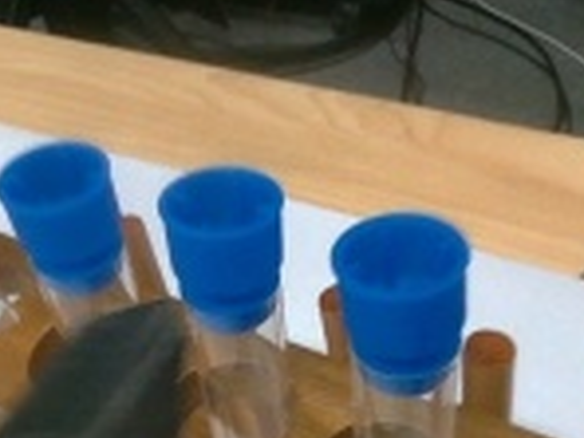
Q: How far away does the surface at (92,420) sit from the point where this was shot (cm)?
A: ~7.2 cm.
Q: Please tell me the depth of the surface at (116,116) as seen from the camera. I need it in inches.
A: ~16.8 in.
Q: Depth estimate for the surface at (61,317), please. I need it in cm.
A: ~13.9 cm.
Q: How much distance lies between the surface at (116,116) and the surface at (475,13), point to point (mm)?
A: ~1418 mm.
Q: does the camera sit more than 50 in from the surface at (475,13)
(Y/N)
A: Y.
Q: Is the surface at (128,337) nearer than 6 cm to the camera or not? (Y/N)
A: N.
